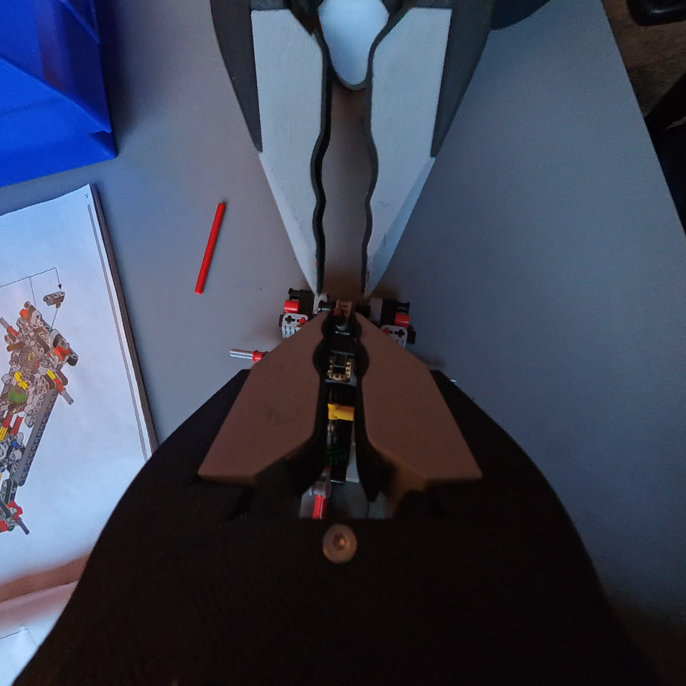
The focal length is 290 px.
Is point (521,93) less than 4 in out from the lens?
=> nope
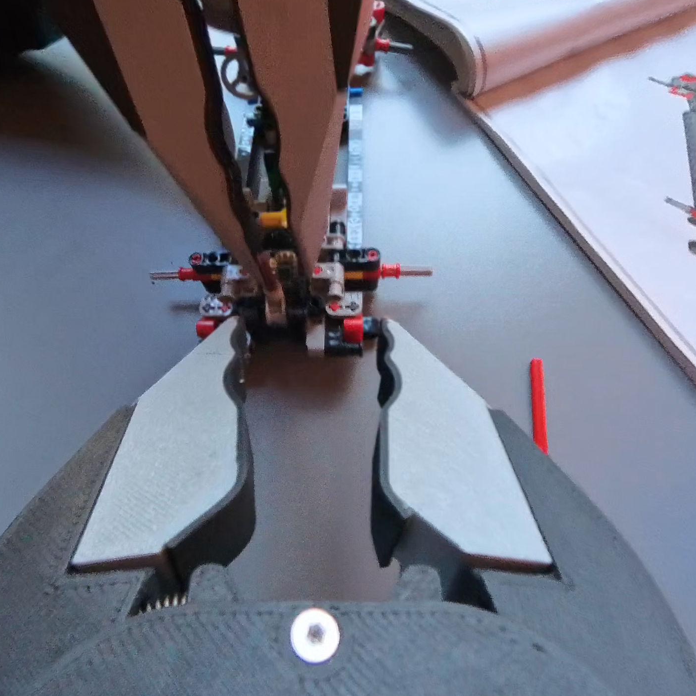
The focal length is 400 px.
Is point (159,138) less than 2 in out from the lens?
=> nope
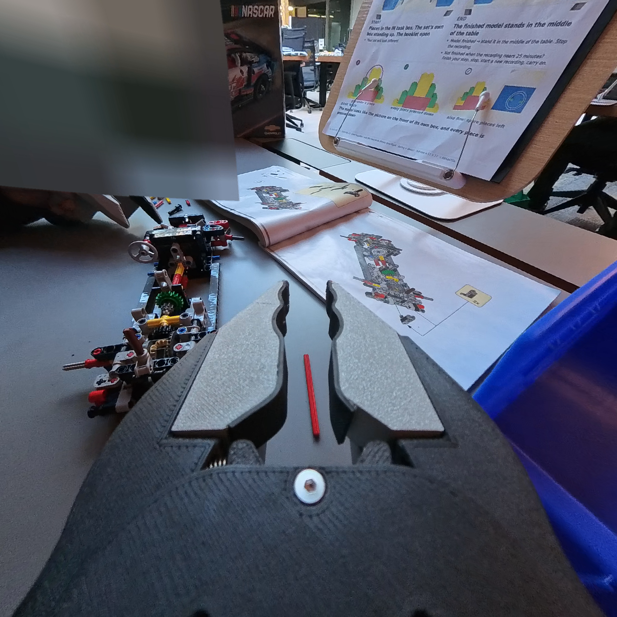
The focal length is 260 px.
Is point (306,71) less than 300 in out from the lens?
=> yep
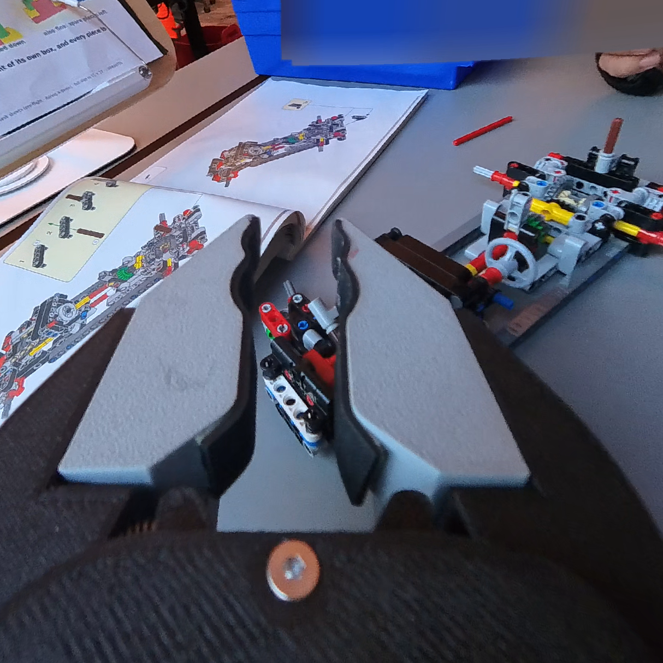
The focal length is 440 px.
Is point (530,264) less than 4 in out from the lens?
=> nope
